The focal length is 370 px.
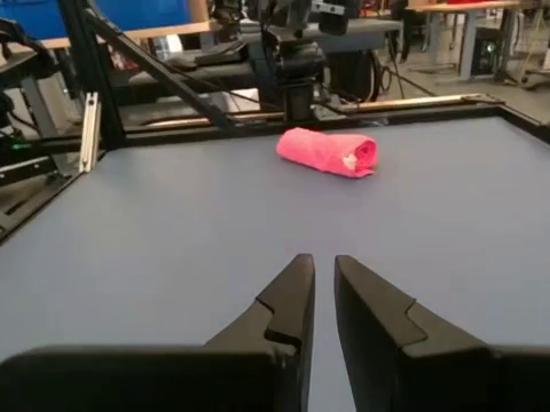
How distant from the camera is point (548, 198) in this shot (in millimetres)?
420

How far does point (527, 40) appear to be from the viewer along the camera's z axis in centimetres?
395.4

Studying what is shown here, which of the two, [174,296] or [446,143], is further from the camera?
[446,143]

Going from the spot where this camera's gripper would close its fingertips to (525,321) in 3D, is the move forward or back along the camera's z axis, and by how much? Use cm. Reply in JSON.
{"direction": "forward", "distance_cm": 16.0}

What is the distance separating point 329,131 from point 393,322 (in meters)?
0.724

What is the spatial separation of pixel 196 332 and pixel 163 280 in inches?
3.38

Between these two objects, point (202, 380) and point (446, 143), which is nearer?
point (202, 380)

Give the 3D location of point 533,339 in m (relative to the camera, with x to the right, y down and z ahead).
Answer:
(0.183, 0.095, 0.254)

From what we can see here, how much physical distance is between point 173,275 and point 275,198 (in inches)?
7.17

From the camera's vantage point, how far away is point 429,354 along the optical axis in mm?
53

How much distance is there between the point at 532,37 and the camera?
3.905 m

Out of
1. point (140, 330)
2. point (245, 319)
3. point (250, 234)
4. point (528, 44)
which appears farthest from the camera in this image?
point (528, 44)

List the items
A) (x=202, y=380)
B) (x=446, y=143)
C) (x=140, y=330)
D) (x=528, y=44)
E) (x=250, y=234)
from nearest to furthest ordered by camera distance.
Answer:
(x=202, y=380) < (x=140, y=330) < (x=250, y=234) < (x=446, y=143) < (x=528, y=44)

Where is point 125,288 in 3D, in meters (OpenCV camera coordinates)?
(-0.145, 0.081, 0.363)

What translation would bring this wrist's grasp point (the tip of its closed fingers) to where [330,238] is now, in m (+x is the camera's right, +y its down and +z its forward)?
(0.047, 0.016, 0.292)

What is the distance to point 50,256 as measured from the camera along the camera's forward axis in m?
0.435

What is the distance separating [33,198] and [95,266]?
0.866ft

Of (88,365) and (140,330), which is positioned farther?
(140,330)

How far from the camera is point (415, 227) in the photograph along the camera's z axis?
0.399 m

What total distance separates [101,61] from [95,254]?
0.452m

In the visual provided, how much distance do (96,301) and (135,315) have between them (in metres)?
0.051

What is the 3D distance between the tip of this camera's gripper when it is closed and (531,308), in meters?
0.259

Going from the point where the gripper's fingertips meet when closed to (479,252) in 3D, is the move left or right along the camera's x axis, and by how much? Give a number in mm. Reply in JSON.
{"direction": "right", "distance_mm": 183}

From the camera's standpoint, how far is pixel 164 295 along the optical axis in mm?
347

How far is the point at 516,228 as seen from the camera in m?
0.375

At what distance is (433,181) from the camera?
494 mm

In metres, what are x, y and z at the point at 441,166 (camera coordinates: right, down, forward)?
(0.246, -0.058, 0.537)
